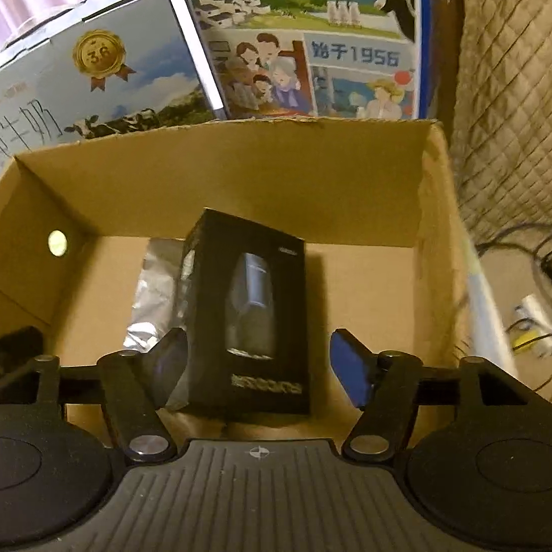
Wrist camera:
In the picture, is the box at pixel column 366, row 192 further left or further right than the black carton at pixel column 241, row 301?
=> Right
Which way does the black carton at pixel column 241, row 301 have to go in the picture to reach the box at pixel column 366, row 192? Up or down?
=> Up
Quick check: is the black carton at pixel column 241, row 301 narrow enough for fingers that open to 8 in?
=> Yes
